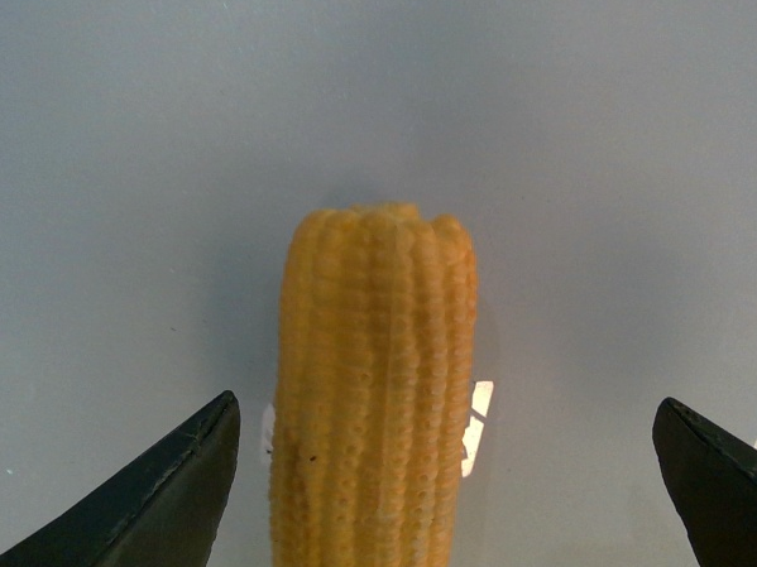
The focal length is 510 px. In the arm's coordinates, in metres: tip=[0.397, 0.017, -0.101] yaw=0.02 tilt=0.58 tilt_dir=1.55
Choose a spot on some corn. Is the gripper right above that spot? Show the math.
Corn: at (381, 280)
Spot straight below the gripper: (437, 403)
Gap right in the picture ≈ -0.013 m
Gap up in the picture ≈ 0.027 m
Picture right, in the arm's axes = (cos(yaw), sin(yaw)) = (cos(0.02), sin(0.02)) = (1.000, 0.020)
Picture up, in the arm's axes = (-sin(yaw), cos(yaw)) = (-0.020, 1.000)
Move = gap right × picture right + gap up × picture up = -0.013 × (1.000, 0.020) + 0.027 × (-0.020, 1.000) = (-0.014, 0.027) m
Target = tip + move = (0.397, 0.017) + (-0.014, 0.027) = (0.383, 0.044) m
Length of the move = √((-0.014)² + 0.027²) = 0.030 m
Lined up (within 0.02 m)? 0.030 ≥ 0.02, so no
